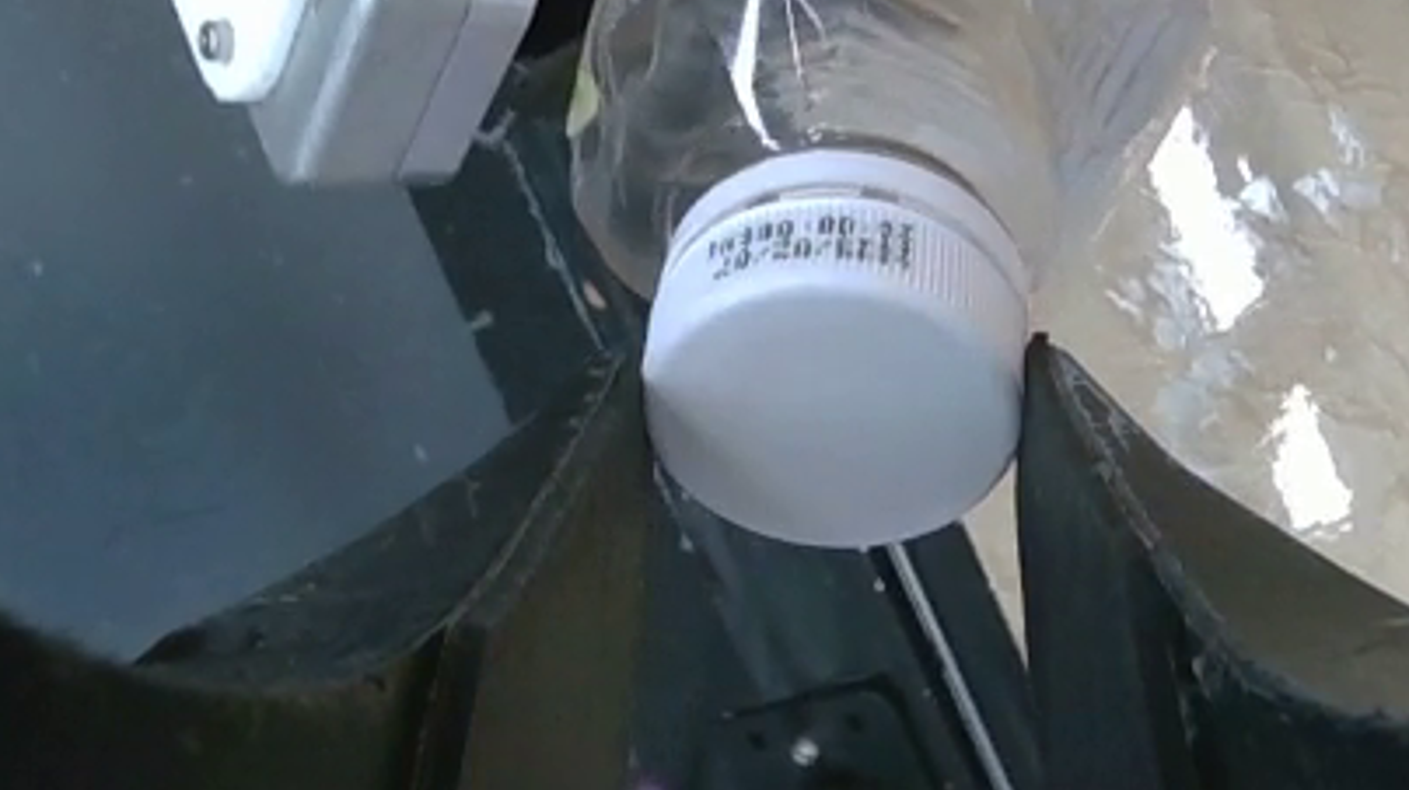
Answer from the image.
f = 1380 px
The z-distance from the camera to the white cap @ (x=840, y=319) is 134mm.
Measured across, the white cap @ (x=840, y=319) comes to 37mm.
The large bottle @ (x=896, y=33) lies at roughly 162mm from the camera.
